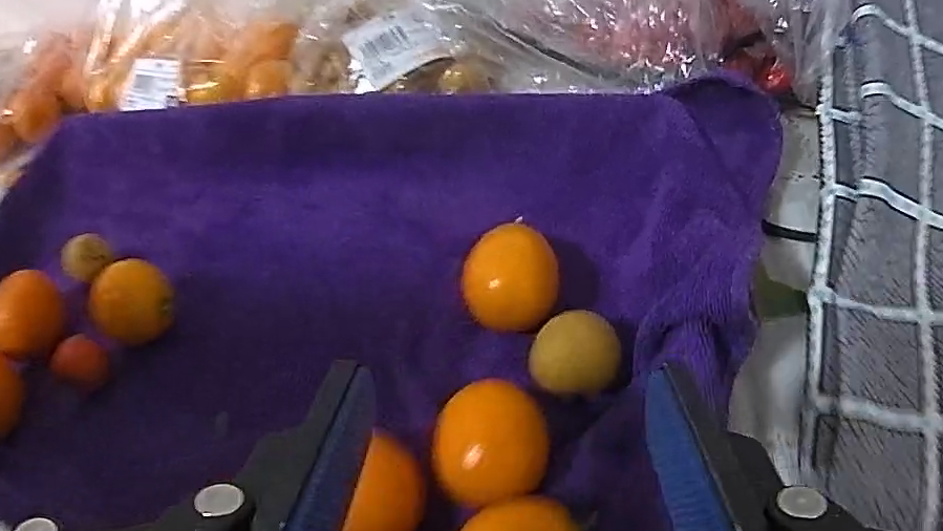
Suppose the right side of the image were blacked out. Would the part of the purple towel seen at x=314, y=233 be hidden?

no

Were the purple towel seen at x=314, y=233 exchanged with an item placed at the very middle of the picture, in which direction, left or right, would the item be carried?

left

